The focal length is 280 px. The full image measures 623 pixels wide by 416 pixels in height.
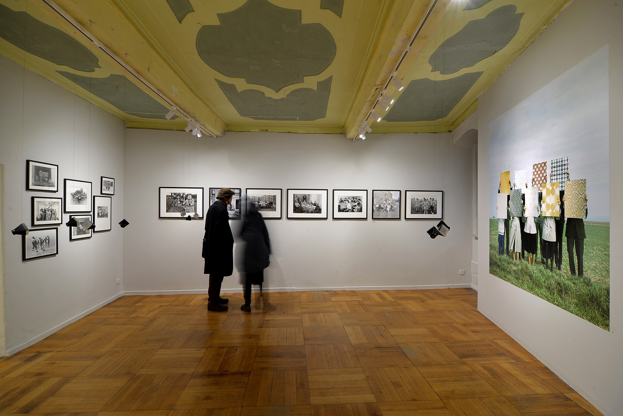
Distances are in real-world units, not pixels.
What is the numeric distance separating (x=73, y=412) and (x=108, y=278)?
3.31 meters

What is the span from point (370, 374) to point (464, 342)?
1.48 m

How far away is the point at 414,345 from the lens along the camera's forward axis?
3406 mm

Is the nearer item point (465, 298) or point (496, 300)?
point (496, 300)

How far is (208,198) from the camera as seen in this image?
570cm

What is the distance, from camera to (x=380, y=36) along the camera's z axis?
2.90 meters

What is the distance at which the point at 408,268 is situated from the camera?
593cm

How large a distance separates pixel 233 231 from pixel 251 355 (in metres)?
2.29

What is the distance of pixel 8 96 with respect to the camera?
10.3 feet

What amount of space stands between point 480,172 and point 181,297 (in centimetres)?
576

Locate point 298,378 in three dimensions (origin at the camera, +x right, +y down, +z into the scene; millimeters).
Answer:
(-129, 1663, 2715)

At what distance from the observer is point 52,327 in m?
3.75

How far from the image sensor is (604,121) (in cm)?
230

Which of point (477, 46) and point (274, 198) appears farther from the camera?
point (274, 198)

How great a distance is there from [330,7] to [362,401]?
3.48 meters

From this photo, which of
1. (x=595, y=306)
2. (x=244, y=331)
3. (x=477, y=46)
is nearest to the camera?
(x=595, y=306)

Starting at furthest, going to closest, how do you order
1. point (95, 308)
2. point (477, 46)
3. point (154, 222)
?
point (154, 222) → point (95, 308) → point (477, 46)

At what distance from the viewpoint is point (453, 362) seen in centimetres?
301

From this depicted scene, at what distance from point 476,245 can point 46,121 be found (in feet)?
24.6

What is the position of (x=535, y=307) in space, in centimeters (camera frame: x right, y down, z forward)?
(252, 112, 313)

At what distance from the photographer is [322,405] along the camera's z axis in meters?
2.35

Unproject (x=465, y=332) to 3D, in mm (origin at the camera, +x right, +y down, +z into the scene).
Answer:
(2089, 1678, 3771)

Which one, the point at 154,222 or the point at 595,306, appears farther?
the point at 154,222
